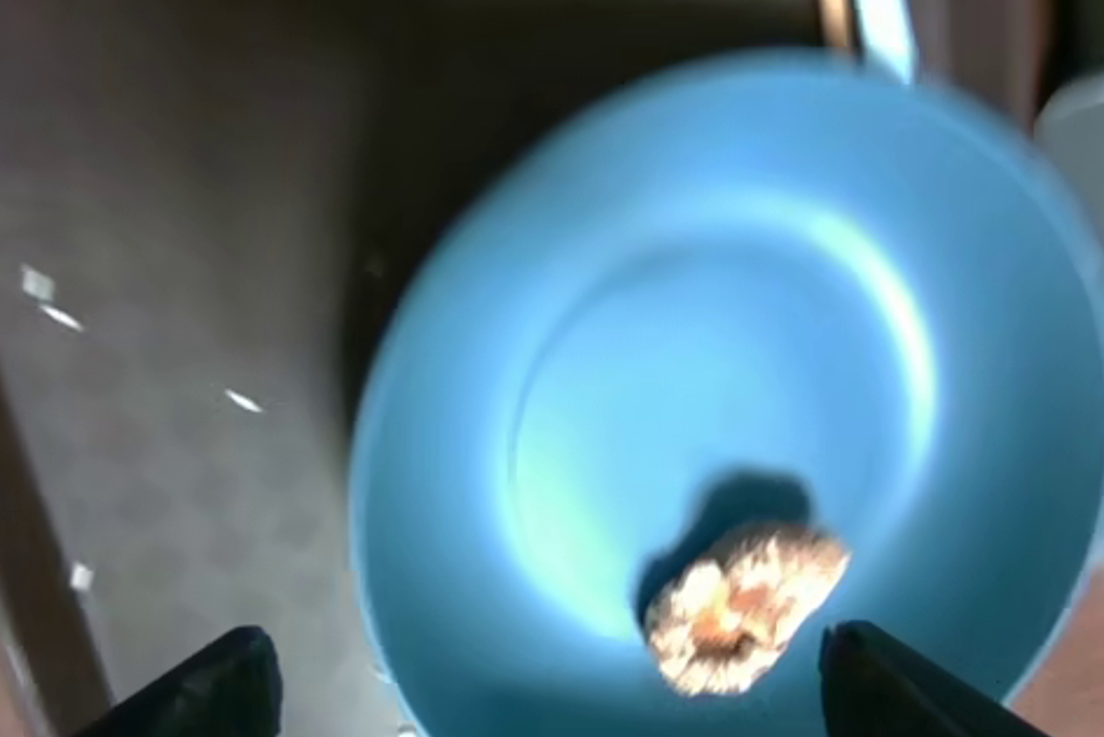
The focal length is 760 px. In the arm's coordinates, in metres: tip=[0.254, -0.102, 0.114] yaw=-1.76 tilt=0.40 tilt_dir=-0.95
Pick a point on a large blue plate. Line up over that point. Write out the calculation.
Large blue plate: at (735, 417)
Spot straight below the gripper: (437, 467)
Error right in the image ≈ 0.094 m
Error up in the image ≈ 0.005 m
Image right, in the arm's axes = (cos(yaw), sin(yaw)) = (cos(-1.76), sin(-1.76)) = (-0.188, -0.982)
Image up, in the arm's axes = (-sin(yaw), cos(yaw)) = (0.982, -0.188)
Move = error right * image right + error up * image up = 0.094 * (-0.188, -0.982) + 0.005 * (0.982, -0.188) = (-0.013, -0.093) m
Goal = tip + move = (0.254, -0.102) + (-0.013, -0.093) = (0.241, -0.195) m
Distance to move = sqrt((-0.013)^2 + (-0.093)^2) = 0.094 m
Lined up to begin with (within 0.02 m)? 0.094 >= 0.02, so no
